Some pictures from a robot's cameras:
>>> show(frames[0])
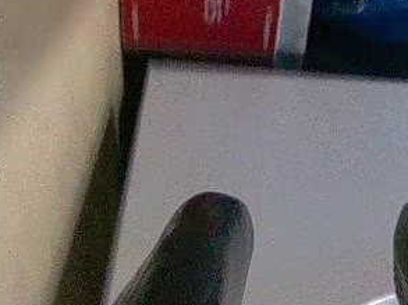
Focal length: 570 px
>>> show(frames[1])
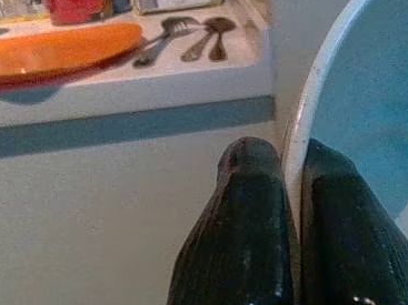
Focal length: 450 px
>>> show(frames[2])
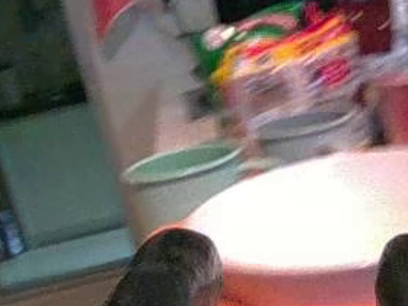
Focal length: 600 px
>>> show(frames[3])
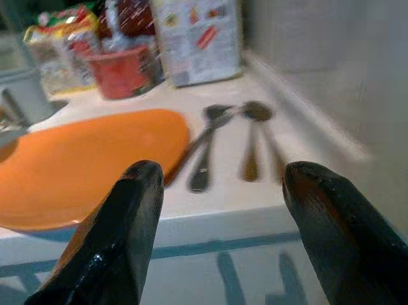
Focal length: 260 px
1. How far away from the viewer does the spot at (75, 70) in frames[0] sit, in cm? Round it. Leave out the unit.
36
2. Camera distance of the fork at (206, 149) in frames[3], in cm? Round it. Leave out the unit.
29
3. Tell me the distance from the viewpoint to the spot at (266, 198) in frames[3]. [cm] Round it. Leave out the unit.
21
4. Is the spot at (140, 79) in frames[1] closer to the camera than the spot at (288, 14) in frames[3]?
no
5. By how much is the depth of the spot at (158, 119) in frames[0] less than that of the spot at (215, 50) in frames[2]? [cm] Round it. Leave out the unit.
24
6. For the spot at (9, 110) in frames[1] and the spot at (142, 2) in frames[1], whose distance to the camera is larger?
spot at (142, 2) in frames[1]
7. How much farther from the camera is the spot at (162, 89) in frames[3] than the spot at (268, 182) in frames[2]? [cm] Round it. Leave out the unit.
15
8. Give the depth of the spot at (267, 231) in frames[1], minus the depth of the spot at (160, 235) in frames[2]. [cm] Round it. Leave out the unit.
-3
